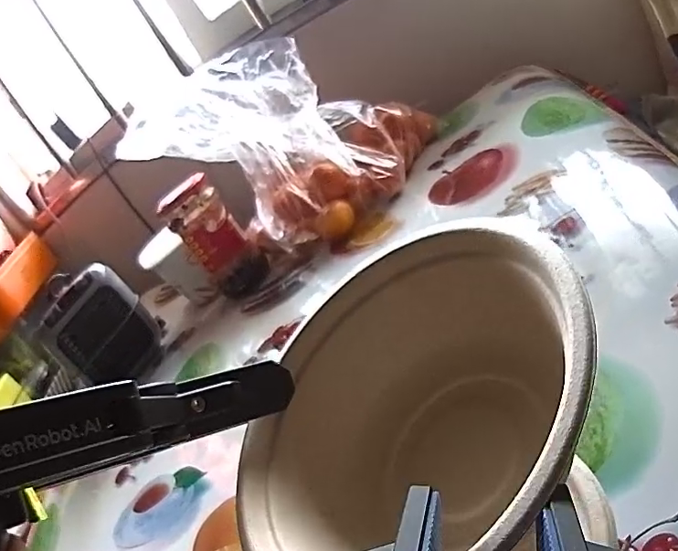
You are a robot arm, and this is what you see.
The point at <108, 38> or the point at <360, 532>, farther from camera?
the point at <108, 38>
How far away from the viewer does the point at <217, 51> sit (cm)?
about 82.9 cm
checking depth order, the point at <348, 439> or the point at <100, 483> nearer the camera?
the point at <348, 439>
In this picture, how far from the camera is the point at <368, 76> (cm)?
about 73.8 cm
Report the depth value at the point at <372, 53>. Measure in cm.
about 72.3 cm
